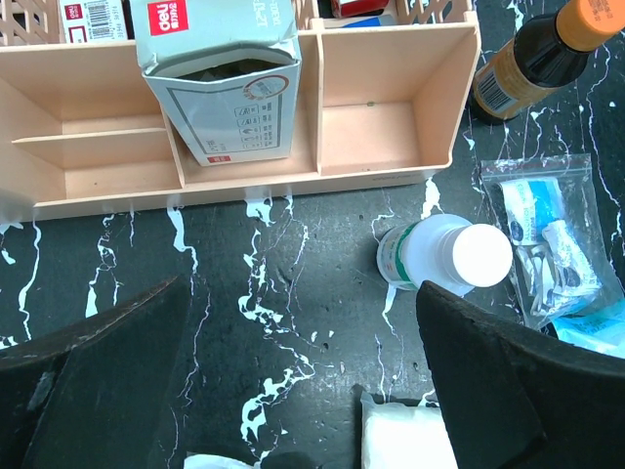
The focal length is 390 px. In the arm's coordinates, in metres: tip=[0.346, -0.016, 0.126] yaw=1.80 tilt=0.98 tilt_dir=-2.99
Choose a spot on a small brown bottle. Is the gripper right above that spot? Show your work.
Small brown bottle: pixel (545, 58)
Spot straight below the gripper: (283, 282)
Offset right in the image ≈ 0.142 m
Offset up in the image ≈ 0.127 m
Image right, in the arm's axes = (cos(yaw), sin(yaw)) = (cos(1.80), sin(1.80)) = (-0.227, 0.974)
Image up, in the arm's axes = (-sin(yaw), cos(yaw)) = (-0.974, -0.227)
Move = offset right × image right + offset up × image up = 0.142 × (-0.227, 0.974) + 0.127 × (-0.974, -0.227) = (-0.156, 0.109) m
Target = tip + move = (0.346, -0.016) + (-0.156, 0.109) = (0.190, 0.093) m
Distance to move = √((-0.156)² + 0.109²) = 0.190 m
Lined up (within 0.02 m)? 0.190 ≥ 0.02, so no
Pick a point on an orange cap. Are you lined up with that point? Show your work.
Orange cap: pixel (587, 23)
Spot straight below the gripper: (283, 282)
Offset right in the image ≈ 0.144 m
Offset up in the image ≈ 0.130 m
Image right, in the arm's axes = (cos(yaw), sin(yaw)) = (cos(1.80), sin(1.80)) = (-0.227, 0.974)
Image up, in the arm's axes = (-sin(yaw), cos(yaw)) = (-0.974, -0.227)
Move = offset right × image right + offset up × image up = 0.144 × (-0.227, 0.974) + 0.130 × (-0.974, -0.227) = (-0.159, 0.111) m
Target = tip + move = (0.346, -0.016) + (-0.159, 0.111) = (0.187, 0.095) m
Distance to move = √((-0.159)² + 0.111²) = 0.194 m
Lined up (within 0.02 m)? 0.194 ≥ 0.02, so no
